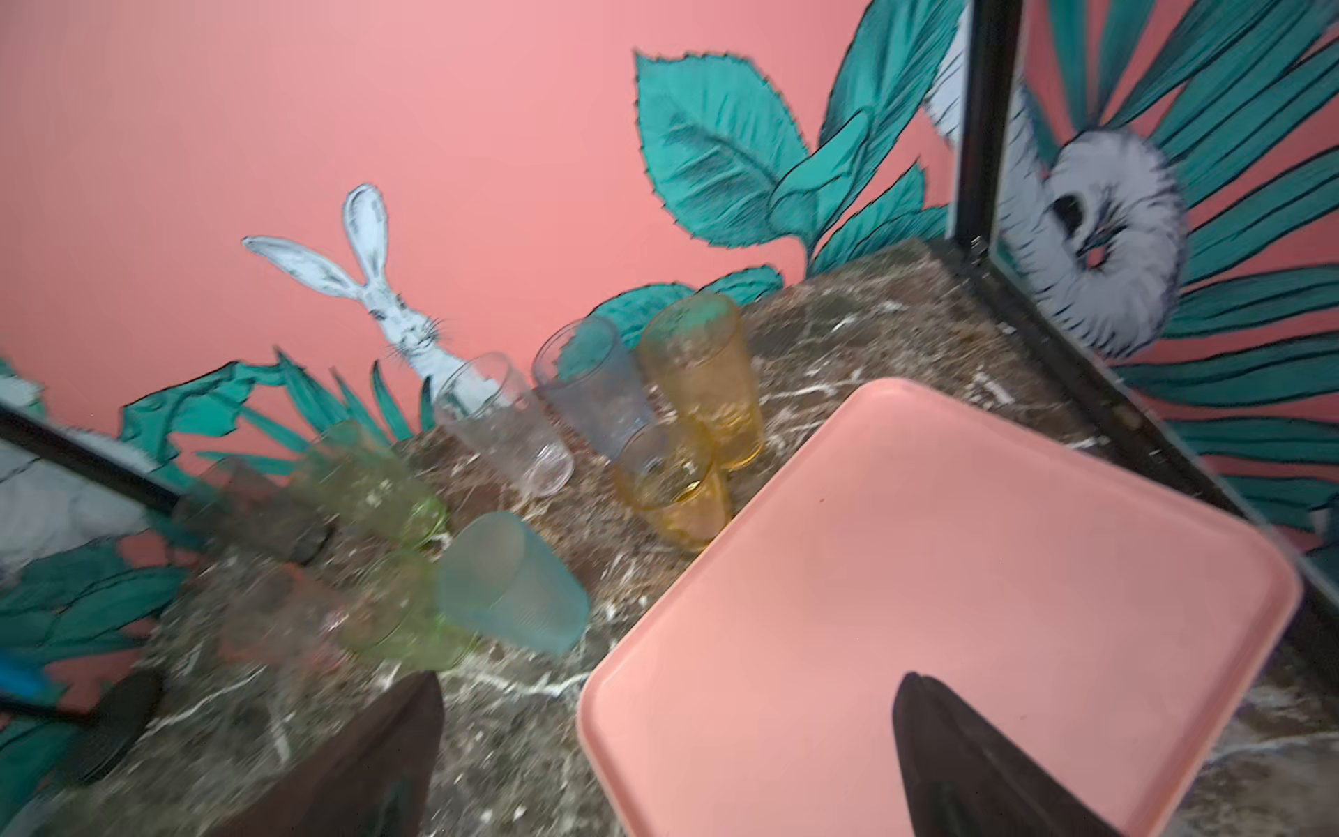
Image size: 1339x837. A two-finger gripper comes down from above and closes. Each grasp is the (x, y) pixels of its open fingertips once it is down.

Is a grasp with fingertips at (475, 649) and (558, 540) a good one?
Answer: Yes

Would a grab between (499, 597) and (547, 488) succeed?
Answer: No

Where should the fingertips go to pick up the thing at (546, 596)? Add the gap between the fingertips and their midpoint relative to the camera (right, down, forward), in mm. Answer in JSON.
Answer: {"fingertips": [[465, 638], [540, 527]], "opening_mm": 90, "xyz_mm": [-122, 106, 361]}

